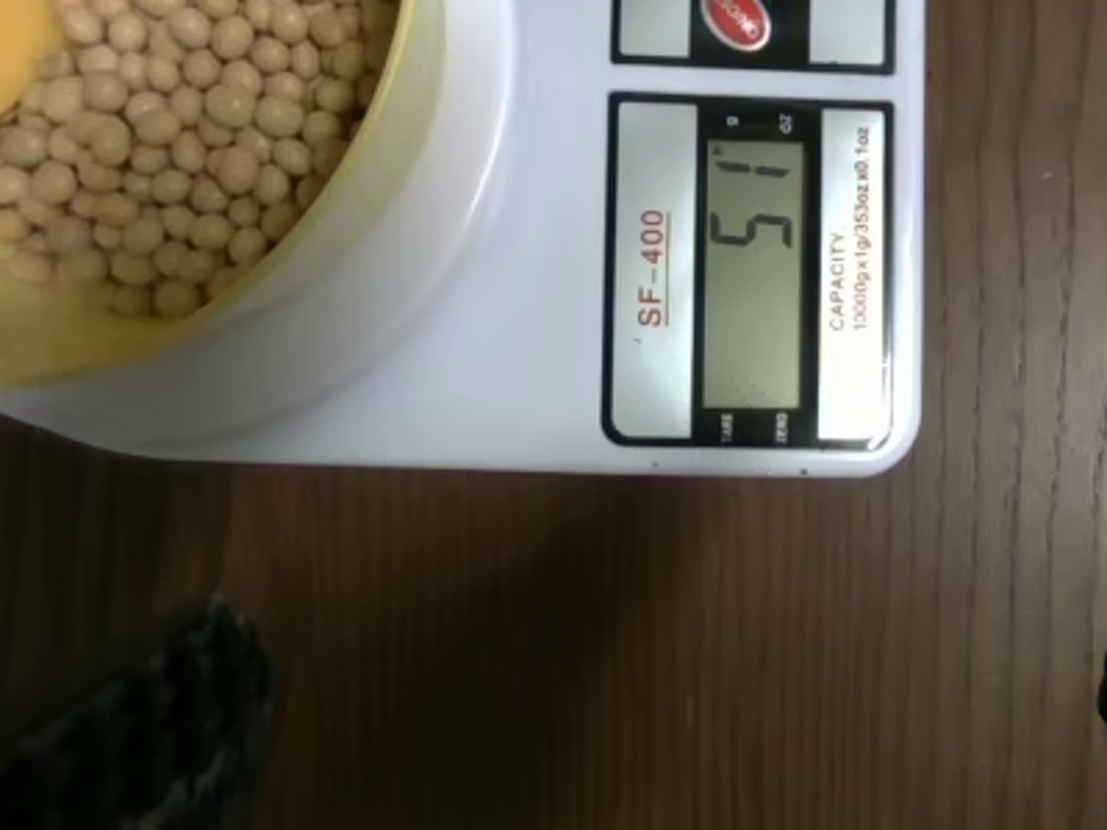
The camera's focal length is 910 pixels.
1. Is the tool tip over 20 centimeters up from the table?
no
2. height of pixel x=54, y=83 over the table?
approx. 5.4 centimeters
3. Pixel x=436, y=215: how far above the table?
approx. 3.5 centimeters
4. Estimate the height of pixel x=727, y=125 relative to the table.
approx. 1.9 centimeters
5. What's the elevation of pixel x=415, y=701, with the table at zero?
approx. 0.0 centimeters
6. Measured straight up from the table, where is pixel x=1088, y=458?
approx. 0.0 centimeters
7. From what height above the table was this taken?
approx. 19.2 centimeters
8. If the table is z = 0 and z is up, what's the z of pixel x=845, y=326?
approx. 1.7 centimeters
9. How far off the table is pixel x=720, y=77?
approx. 1.9 centimeters
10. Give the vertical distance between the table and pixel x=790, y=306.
approx. 1.8 centimeters
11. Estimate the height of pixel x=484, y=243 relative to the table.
approx. 2.3 centimeters
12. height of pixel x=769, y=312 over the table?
approx. 1.8 centimeters
